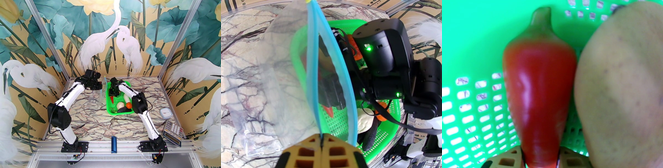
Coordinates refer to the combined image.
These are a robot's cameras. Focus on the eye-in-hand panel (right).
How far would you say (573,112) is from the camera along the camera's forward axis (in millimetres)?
96

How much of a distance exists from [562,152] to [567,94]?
0.154ft

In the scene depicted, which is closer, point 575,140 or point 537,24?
point 537,24

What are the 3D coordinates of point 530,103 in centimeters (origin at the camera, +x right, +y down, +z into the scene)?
(-0.7, 0.8, 5.5)

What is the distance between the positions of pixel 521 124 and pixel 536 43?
0.143 ft

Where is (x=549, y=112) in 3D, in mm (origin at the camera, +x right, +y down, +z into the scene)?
(2, 14, 59)

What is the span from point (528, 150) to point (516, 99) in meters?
0.041

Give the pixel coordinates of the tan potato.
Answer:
[621,82]

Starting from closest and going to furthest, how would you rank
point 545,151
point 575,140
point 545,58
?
point 545,58
point 545,151
point 575,140

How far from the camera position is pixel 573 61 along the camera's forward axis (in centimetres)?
5.7

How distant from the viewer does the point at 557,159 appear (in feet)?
0.270

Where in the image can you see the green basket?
[475,41]

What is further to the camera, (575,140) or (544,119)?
(575,140)

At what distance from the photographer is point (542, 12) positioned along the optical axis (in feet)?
0.197

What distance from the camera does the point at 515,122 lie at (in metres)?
0.066

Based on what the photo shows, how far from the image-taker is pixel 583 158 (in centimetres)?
6.4

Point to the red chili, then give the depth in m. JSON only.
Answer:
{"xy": [539, 96], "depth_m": 0.054}

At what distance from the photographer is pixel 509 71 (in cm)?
5.4

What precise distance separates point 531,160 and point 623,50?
0.307 feet

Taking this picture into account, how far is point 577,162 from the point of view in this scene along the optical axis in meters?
0.065
